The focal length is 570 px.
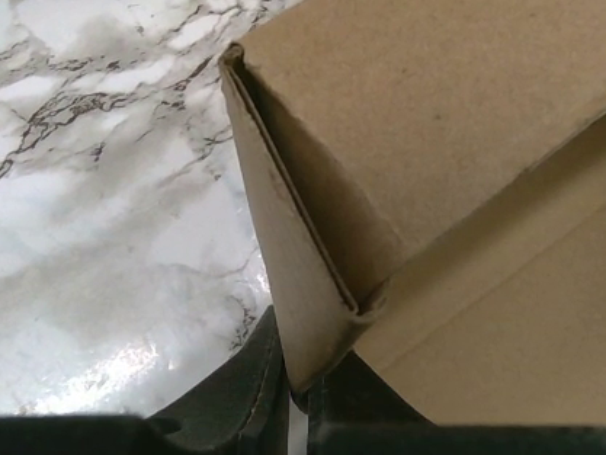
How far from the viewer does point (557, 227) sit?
18.9cm

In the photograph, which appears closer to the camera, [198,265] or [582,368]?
[582,368]

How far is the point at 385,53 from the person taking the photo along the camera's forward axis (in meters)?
0.08

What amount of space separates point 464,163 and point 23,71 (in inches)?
7.78

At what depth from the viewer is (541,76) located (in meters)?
0.07

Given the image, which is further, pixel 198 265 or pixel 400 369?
pixel 198 265

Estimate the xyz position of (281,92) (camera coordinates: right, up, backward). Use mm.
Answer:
(-3, 18, -78)

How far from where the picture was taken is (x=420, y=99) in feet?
0.24

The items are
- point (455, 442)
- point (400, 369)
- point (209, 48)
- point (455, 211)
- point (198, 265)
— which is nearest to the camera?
point (455, 442)

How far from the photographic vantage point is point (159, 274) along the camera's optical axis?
0.20 m

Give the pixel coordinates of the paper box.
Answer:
(515, 170)

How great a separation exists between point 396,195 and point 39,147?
0.578 feet

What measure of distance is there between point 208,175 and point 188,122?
23mm

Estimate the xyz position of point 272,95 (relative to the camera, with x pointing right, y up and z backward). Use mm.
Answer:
(-4, 18, -79)

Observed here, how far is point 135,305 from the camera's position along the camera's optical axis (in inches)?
7.88

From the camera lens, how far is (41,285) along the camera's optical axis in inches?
7.75

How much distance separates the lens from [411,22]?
7.8 cm

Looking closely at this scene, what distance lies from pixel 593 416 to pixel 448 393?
1.91 inches
